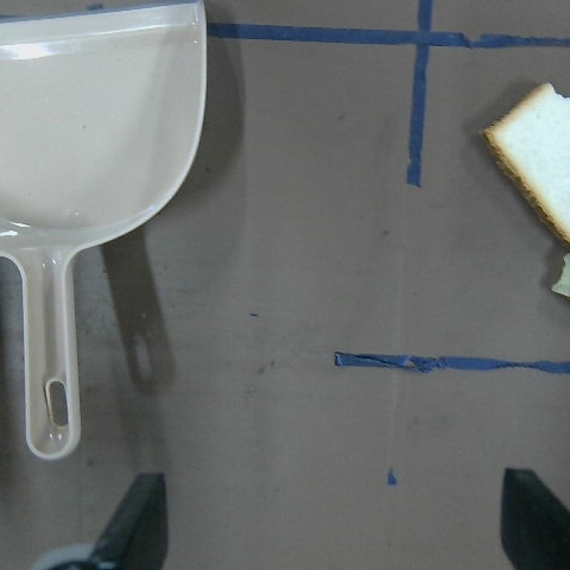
The left/right displacement of the dustpan relative to the tool tip is 18.6 centimetres left.
Projected onto the approach axis, the distance from the fingertips to the dustpan comes to 26.2 centimetres.
